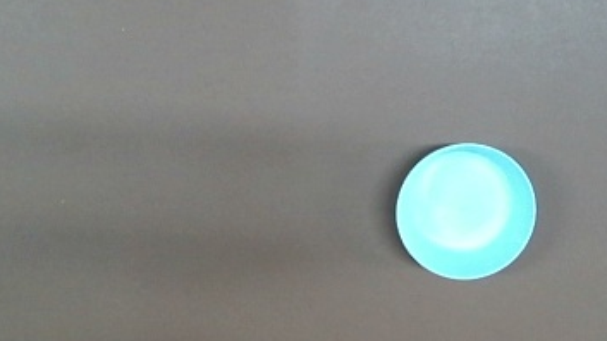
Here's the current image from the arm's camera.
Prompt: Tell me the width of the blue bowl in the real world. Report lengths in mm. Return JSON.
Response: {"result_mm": 125}

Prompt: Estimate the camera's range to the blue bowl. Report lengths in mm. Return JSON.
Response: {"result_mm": 603}

